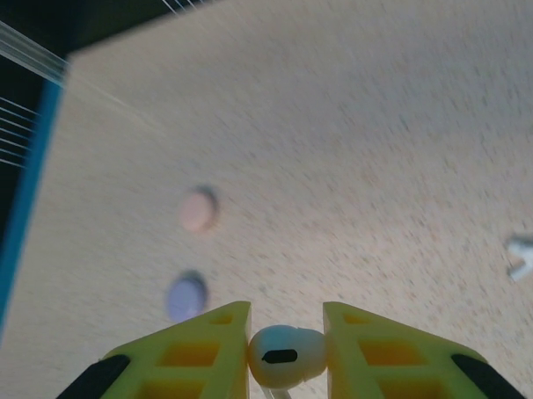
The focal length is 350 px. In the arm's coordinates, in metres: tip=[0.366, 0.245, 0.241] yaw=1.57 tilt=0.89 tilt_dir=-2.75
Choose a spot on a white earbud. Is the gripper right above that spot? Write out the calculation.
White earbud: at (283, 357)
Going straight down, the gripper lands at: (287, 319)
Offset right in the image ~ 0.003 m
Offset up in the image ~ -0.008 m
Image right, in the arm's axes = (cos(yaw), sin(yaw)) = (cos(1.57), sin(1.57)) = (0.001, 1.000)
Image up, in the arm's axes = (-sin(yaw), cos(yaw)) = (-1.000, 0.001)
Move = offset right * image right + offset up * image up = 0.003 * (0.001, 1.000) + (-0.008) * (-1.000, 0.001) = (0.008, 0.003) m
Target = tip + move = (0.366, 0.245) + (0.008, 0.003) = (0.374, 0.248) m
Distance to move = sqrt(0.008**2 + 0.003**2) = 0.009 m
Lined up (within 0.02 m)? 0.009 < 0.02, so yes
